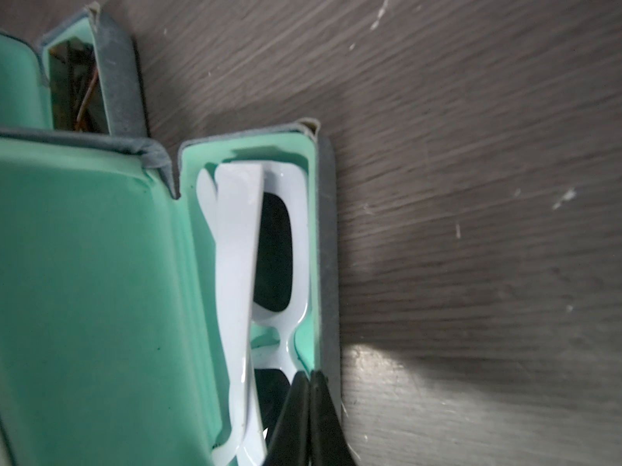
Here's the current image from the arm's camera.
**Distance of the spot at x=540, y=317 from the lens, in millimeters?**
74 millimeters

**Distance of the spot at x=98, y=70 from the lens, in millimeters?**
126 millimeters

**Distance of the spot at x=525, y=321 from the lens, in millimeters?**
76 millimeters

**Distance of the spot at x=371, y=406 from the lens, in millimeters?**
109 millimeters

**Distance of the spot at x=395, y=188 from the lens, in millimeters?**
86 millimeters

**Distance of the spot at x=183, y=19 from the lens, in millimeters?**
114 millimeters

